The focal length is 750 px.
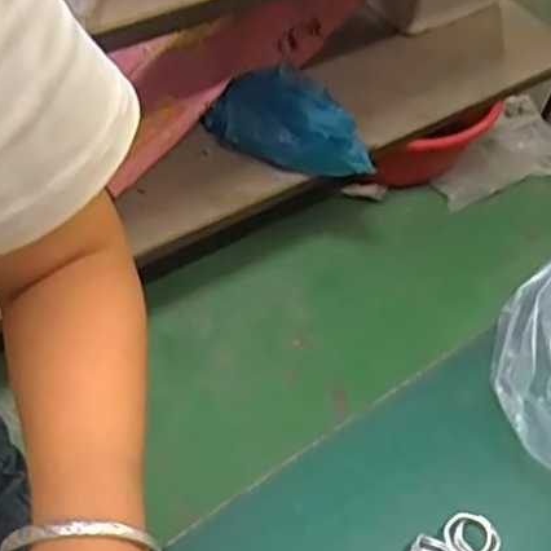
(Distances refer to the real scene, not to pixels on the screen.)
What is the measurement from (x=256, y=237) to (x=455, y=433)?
0.985m

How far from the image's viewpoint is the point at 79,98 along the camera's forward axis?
0.960ft

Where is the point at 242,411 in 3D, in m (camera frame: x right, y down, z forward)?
(-0.053, 0.220, 1.198)

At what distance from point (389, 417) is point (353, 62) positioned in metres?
1.101

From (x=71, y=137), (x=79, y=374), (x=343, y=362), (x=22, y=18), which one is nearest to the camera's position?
(x=22, y=18)

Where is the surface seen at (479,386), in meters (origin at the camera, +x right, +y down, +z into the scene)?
(0.116, 0.063, 0.427)

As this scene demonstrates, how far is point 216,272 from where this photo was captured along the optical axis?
4.353ft

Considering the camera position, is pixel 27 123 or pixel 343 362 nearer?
pixel 27 123

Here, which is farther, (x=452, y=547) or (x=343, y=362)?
(x=343, y=362)

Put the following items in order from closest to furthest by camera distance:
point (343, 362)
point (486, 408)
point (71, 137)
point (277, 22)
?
point (71, 137) → point (486, 408) → point (343, 362) → point (277, 22)

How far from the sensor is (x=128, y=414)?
331 mm

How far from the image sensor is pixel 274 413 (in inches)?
47.37

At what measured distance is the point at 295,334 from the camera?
1.292 m

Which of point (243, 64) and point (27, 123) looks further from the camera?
point (243, 64)

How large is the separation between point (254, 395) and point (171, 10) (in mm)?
592

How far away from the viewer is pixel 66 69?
283 millimetres

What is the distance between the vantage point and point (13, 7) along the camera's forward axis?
9.98 inches

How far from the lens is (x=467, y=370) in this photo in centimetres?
43.3

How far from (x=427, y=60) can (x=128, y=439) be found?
48.56 inches

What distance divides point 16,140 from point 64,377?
106 mm

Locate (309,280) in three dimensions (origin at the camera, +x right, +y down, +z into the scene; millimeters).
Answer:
(62, 9, 1360)

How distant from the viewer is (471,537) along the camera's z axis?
0.375 meters

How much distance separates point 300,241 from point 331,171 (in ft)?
0.709
